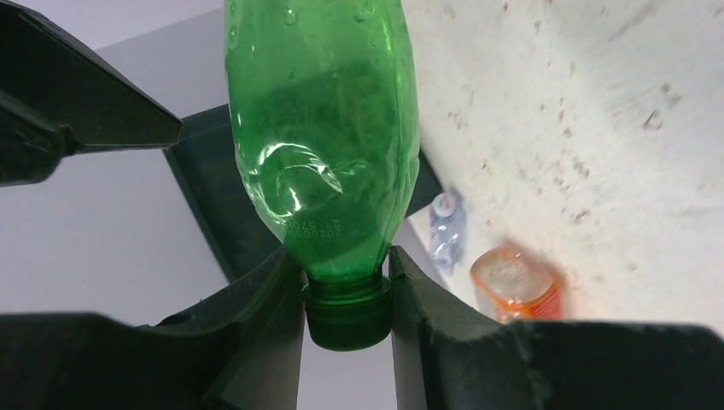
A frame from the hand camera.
nearest to cam (the surface at (113, 257)|the surface at (260, 84)): The surface at (260, 84).
lens-to-surface at (401, 188) distance: 4 in.
the surface at (593, 175) range from camera: 13 in.
